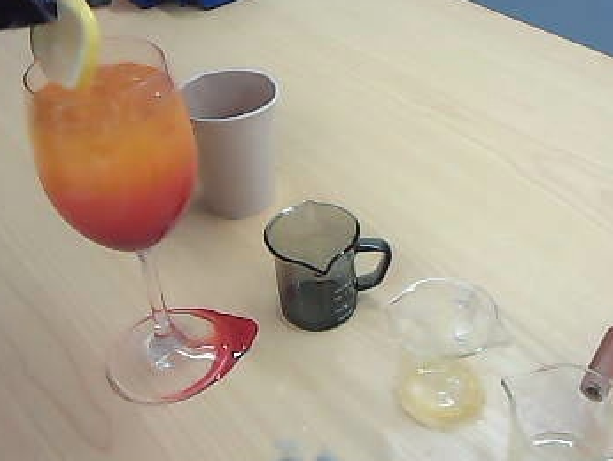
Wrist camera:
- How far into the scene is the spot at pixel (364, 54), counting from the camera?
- 0.809 m
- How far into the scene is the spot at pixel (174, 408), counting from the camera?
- 0.488 m
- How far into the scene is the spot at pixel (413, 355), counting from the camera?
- 0.498 m
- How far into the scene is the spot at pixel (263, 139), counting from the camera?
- 0.584 m
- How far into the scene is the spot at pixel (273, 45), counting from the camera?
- 0.842 m
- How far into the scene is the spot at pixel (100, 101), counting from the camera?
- 0.392 m
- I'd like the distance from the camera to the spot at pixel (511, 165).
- 0.642 m
